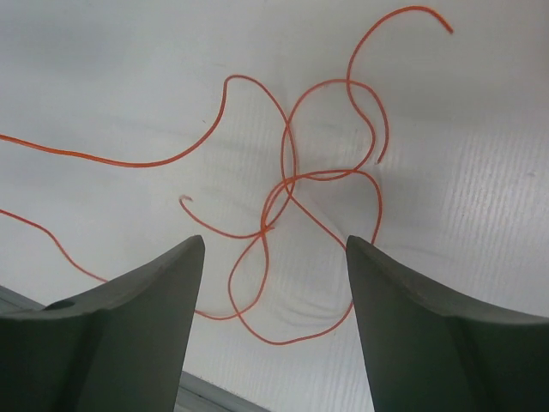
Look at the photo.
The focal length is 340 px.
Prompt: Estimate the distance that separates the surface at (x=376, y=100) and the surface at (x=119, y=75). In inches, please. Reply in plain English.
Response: Straight-line distance, the surface at (x=376, y=100) to the surface at (x=119, y=75): 8.5 inches.

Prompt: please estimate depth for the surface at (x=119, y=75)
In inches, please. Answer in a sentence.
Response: The distance from the camera to the surface at (x=119, y=75) is 11.2 inches.

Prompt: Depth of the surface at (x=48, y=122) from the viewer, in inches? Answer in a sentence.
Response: The camera is separated from the surface at (x=48, y=122) by 12.8 inches.

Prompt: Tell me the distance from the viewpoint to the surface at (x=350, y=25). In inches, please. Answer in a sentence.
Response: The surface at (x=350, y=25) appears at a camera distance of 8.3 inches.

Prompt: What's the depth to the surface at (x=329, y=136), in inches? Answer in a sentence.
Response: Looking through the camera, the surface at (x=329, y=136) is about 8.9 inches away.

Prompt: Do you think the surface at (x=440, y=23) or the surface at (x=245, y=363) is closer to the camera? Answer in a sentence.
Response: Of the surface at (x=440, y=23) and the surface at (x=245, y=363), the shallower in depth is the surface at (x=440, y=23).

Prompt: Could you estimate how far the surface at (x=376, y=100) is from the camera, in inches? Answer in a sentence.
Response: The surface at (x=376, y=100) lies at roughly 8.3 inches from the camera.

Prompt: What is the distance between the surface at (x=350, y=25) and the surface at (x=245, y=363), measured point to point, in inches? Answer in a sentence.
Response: Measured in 3D, the distance from the surface at (x=350, y=25) to the surface at (x=245, y=363) is 10.3 inches.

